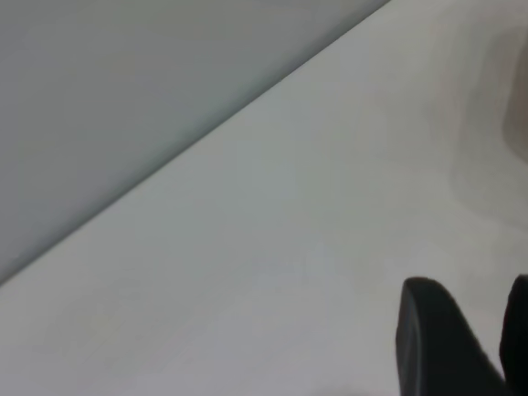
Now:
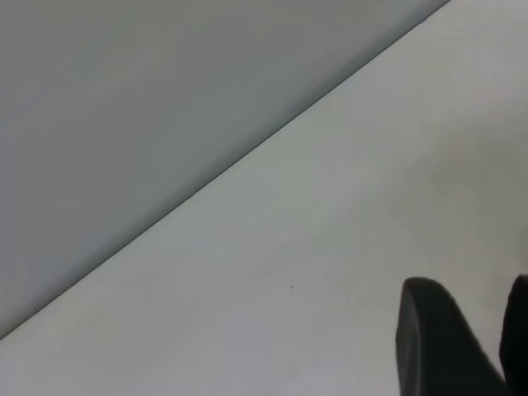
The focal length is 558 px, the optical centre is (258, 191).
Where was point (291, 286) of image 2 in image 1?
[255, 260]
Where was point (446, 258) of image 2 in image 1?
[401, 232]
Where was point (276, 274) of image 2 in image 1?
[240, 248]
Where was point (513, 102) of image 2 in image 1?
[469, 85]
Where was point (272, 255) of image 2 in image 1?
[237, 231]
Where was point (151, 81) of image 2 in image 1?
[116, 56]
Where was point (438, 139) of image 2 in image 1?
[397, 119]
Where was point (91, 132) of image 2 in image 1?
[57, 106]
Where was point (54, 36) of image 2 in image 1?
[19, 8]
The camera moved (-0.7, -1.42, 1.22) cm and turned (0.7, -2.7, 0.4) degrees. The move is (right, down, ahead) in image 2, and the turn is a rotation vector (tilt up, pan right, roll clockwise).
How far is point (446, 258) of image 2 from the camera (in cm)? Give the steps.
In image 1: (401, 232)
Lens distortion: small
With the camera's turn undone = (401, 232) rotated by (-0.7, 2.7, -0.4) degrees = (430, 238)
Parallax in y = 238 − 258 = -20 px
Pixels from centre = 238 − 191 = 47 px
Depth = (focal length × move down − pixels from centre × move ahead) / parallax = (558 × (-1.42) − 47 × 1.22) / (-20) = (-792.36 − 57.34) / (-20) = -849.7 / (-20) = 42.5 cm
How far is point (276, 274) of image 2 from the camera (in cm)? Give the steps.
In image 1: (240, 248)
Lens distortion: small
With the camera's turn undone = (240, 248) rotated by (-0.7, 2.7, -0.4) degrees = (267, 255)
Parallax in y = 255 − 274 = -19 px
Pixels from centre = 255 − 191 = 64 px
Depth = (focal length × move down − pixels from centre × move ahead) / parallax = (558 × (-1.42) − 64 × 1.22) / (-19) = (-792.36 − 78.08) / (-19) = -870.44 / (-19) = 45.8 cm
